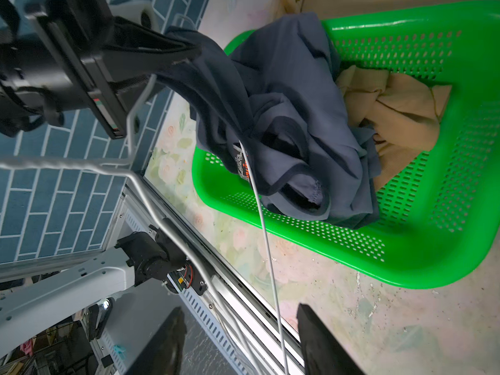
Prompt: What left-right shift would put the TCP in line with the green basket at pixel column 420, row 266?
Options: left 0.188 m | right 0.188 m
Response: right 0.188 m

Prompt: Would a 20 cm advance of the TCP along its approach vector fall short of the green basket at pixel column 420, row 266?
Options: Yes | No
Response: No

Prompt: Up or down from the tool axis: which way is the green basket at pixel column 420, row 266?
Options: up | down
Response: down

